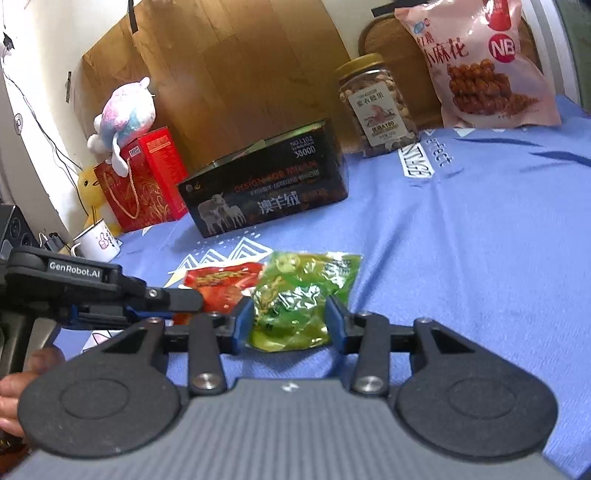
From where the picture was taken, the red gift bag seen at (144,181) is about 0.515 m away.
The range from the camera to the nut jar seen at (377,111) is 0.360 m.
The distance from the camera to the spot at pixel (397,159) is 0.326 m.
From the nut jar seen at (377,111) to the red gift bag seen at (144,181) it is 0.463 m.
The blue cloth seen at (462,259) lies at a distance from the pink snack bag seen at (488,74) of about 0.292 m.
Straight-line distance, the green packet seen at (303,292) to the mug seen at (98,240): 0.524 m.
